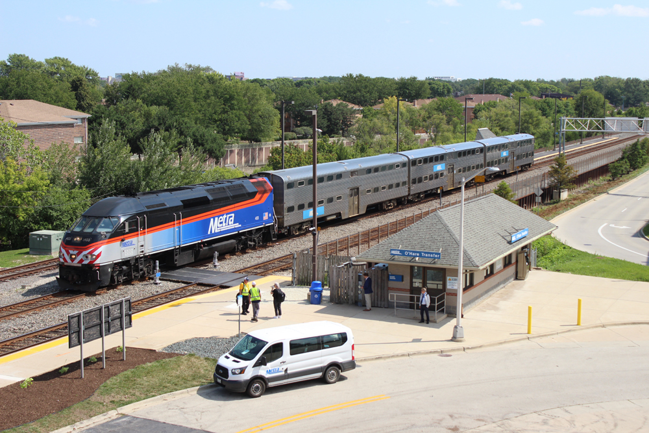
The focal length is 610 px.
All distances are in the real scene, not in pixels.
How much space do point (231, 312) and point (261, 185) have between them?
12570mm

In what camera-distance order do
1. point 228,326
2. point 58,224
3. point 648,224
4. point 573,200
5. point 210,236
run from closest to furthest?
point 228,326
point 210,236
point 58,224
point 648,224
point 573,200

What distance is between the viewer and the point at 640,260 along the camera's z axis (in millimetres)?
37594

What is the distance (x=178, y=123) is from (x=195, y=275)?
45.8 meters

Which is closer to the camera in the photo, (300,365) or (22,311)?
(300,365)

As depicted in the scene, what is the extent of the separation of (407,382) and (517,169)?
52.8 m

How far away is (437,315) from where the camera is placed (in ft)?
72.8

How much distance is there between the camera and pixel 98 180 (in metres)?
43.1

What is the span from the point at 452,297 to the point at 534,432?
9.02m

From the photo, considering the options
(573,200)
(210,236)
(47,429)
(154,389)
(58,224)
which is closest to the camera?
(47,429)

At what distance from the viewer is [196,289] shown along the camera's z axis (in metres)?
26.8

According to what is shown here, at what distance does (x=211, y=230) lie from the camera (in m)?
31.1

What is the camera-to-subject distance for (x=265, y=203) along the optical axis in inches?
1364

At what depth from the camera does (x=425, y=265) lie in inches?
856

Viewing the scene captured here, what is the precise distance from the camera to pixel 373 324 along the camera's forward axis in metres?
21.6

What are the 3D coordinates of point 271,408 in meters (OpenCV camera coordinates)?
(-1.28, 4.62, 14.68)

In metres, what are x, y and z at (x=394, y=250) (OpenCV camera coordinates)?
(2.57, 1.24, 22.36)

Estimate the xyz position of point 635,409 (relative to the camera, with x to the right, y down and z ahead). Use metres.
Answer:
(7.59, 4.72, 14.83)

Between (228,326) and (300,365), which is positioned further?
(228,326)

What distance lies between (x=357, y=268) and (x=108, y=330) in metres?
10.5

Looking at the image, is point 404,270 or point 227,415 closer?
point 227,415

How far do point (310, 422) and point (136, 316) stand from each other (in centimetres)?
1130

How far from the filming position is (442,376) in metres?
16.8
